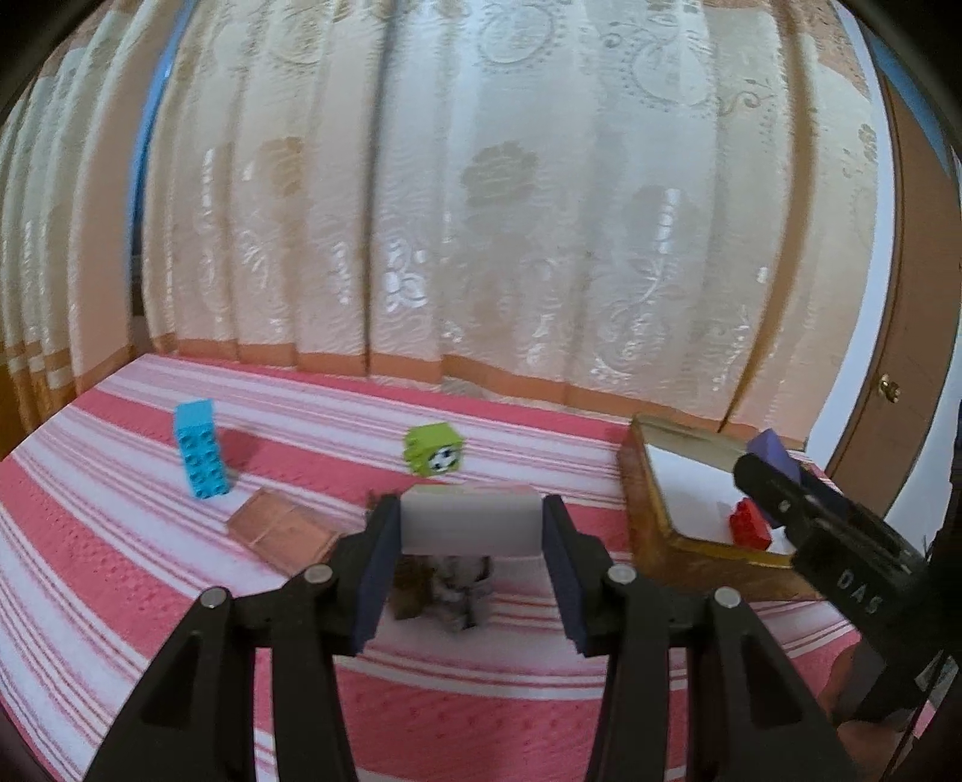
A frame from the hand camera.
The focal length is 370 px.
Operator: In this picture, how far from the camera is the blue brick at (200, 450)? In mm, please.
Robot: About 206 mm.
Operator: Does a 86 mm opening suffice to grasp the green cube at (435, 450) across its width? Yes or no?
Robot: Yes.
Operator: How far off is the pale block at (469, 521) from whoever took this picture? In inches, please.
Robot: About 4.4 in.
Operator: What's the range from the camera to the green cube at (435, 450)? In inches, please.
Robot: About 11.6 in.
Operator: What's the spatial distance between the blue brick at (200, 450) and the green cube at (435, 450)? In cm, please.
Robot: About 18.3 cm.
